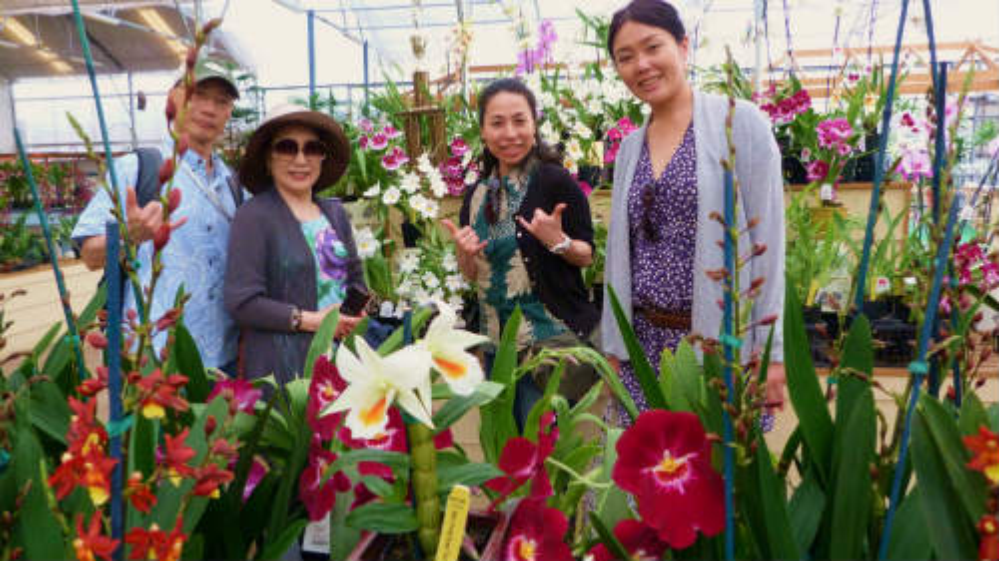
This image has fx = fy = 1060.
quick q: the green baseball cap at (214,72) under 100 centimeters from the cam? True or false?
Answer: False.
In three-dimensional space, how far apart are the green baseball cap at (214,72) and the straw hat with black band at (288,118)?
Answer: Roughly 27 centimeters in a straight line.
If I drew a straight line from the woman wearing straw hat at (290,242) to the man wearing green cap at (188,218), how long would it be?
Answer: Approximately 34 centimeters.
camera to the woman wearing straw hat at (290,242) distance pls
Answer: I'd estimate 342 centimeters.
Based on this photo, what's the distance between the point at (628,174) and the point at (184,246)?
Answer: Roughly 142 centimeters.
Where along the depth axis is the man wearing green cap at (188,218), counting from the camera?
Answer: The man wearing green cap at (188,218) sits about 321 centimeters away.
